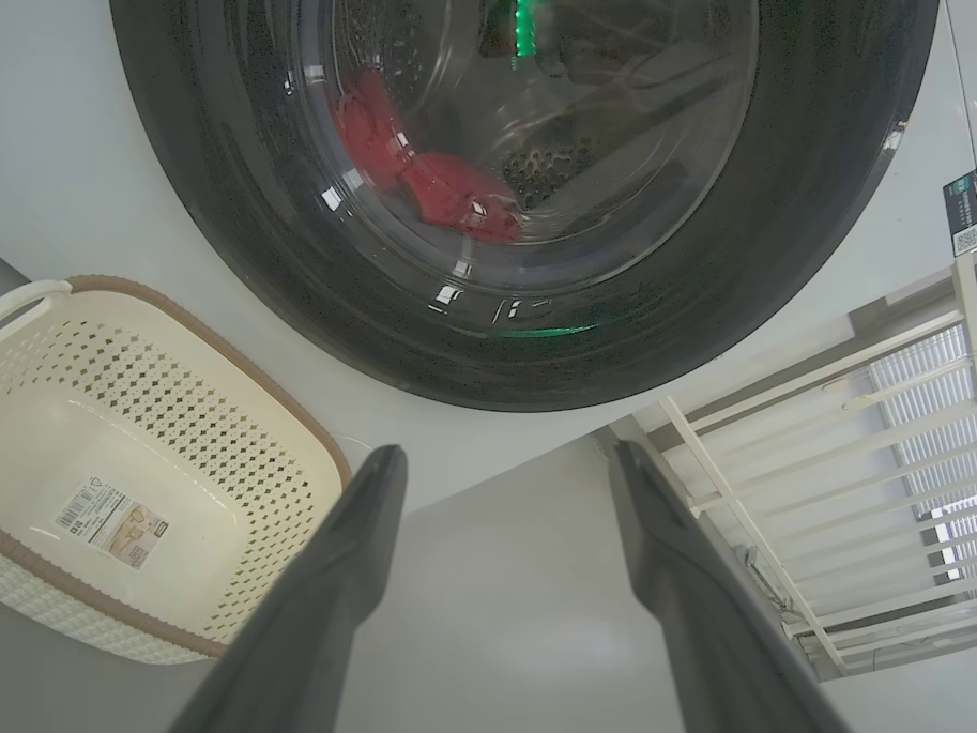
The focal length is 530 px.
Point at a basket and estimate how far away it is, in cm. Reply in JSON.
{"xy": [124, 477], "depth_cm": 46.7}
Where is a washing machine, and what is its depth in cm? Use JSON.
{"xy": [490, 204], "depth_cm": 47.1}
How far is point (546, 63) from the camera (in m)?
0.402
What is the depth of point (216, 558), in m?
0.499
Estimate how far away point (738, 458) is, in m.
1.796
